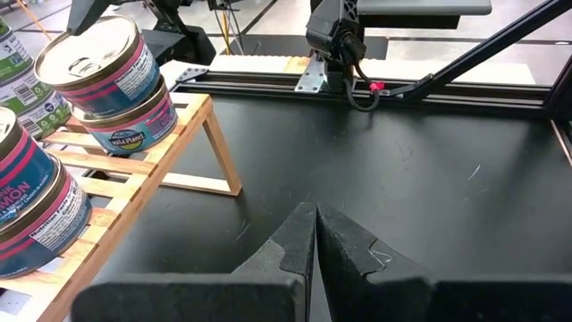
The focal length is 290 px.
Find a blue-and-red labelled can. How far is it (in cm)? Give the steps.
Position in the image: (98, 66)
Opposite edges: (59, 92), (145, 44)
Apparent span = sqrt((145 - 59)**2 + (92 - 44)**2) = 98 px
Physical span ~ 7.5 cm
Distance from the camera = focal length * physical span / apparent span = 290 * 7.5 / 98 = 22.2 cm
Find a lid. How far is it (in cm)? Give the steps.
Position in the image: (76, 55)
Opposite edges: (37, 74), (134, 25)
Apparent span = sqrt((134 - 37)**2 + (74 - 25)**2) = 109 px
Physical span ~ 8.5 cm
Distance from the camera = focal length * physical span / apparent span = 290 * 8.5 / 109 = 22.6 cm
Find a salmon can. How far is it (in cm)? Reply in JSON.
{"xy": [128, 132], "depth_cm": 25.7}
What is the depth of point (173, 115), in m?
0.293
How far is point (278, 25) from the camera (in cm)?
269.9
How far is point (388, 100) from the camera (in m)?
0.538
